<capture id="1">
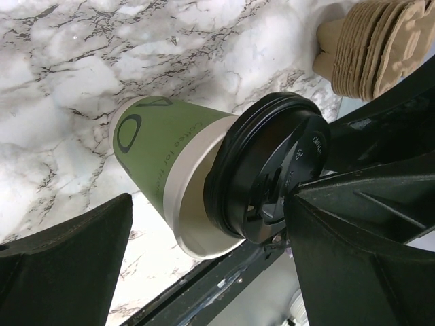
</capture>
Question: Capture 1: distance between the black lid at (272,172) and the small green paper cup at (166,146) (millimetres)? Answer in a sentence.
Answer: A straight line from the black lid at (272,172) to the small green paper cup at (166,146) would be 58 millimeters long.

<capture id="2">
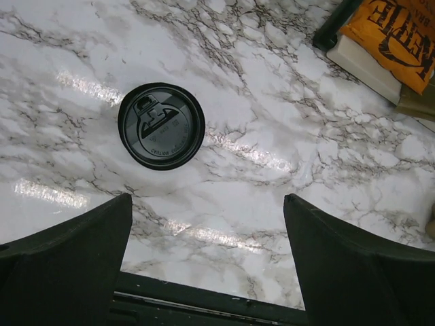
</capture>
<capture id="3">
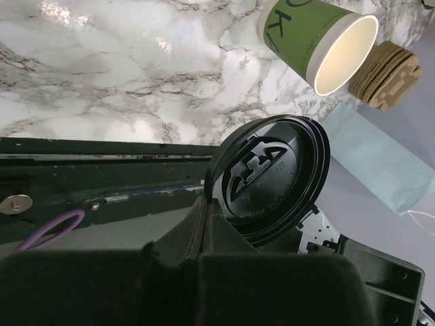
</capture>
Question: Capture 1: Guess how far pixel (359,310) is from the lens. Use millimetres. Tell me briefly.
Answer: In camera coordinates, pixel (359,310) has a depth of 71 millimeters.

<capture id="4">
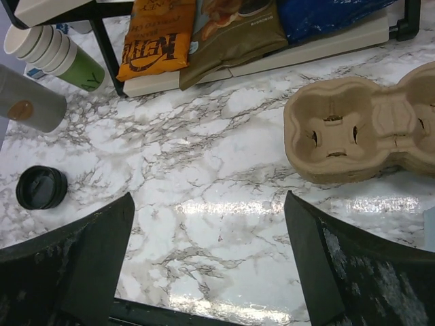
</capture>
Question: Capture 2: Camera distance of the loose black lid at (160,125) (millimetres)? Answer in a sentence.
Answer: The loose black lid at (160,125) is at a depth of 297 millimeters.

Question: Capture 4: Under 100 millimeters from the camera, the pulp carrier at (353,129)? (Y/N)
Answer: N

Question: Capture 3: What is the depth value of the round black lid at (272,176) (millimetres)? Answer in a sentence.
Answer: From where the picture was taken, the round black lid at (272,176) is about 173 millimeters away.

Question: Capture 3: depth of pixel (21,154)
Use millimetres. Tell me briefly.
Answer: The camera depth at pixel (21,154) is 266 millimeters.

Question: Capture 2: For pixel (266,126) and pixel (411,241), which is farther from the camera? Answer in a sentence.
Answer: Seen from the camera, of pixel (266,126) and pixel (411,241) the further one is pixel (411,241).

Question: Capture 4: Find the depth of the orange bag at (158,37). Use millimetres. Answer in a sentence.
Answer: Measured from the camera, the orange bag at (158,37) is 483 millimeters away.

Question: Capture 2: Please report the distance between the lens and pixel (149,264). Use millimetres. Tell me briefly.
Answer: The range from the camera to pixel (149,264) is 343 millimeters.

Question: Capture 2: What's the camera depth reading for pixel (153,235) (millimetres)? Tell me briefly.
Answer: Pixel (153,235) has a depth from the camera of 341 millimeters.

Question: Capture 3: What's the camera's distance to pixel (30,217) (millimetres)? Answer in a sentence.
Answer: Seen from the camera, pixel (30,217) lies at a depth of 319 millimeters.

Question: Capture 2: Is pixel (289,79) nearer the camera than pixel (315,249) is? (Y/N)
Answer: N

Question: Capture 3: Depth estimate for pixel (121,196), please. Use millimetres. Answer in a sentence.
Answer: From where the picture was taken, pixel (121,196) is about 395 millimeters away.

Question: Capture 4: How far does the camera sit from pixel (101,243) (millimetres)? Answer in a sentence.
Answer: The estimated depth of pixel (101,243) from the camera is 107 millimeters.

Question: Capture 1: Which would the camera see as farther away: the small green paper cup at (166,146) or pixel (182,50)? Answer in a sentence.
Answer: Given the small green paper cup at (166,146) and pixel (182,50), the farther one from the lens is pixel (182,50).

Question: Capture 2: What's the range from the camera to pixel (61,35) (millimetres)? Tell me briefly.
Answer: Measured from the camera, pixel (61,35) is 284 millimeters away.

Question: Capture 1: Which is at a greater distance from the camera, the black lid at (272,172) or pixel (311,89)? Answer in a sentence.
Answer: Of the two, the black lid at (272,172) and pixel (311,89), the farther is pixel (311,89).

